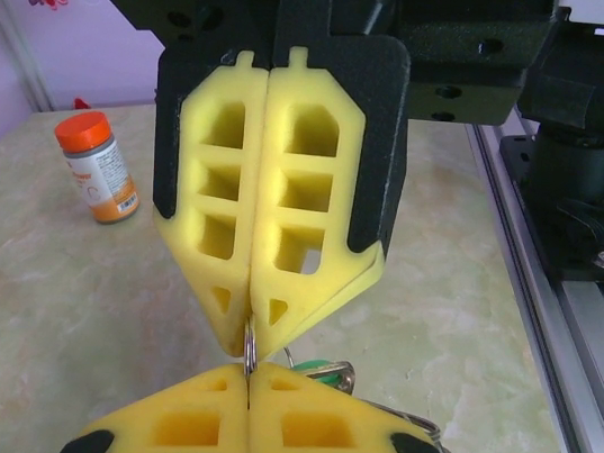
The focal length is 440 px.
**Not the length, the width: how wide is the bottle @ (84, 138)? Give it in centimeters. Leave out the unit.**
5.2

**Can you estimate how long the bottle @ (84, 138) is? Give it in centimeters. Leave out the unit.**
11.6

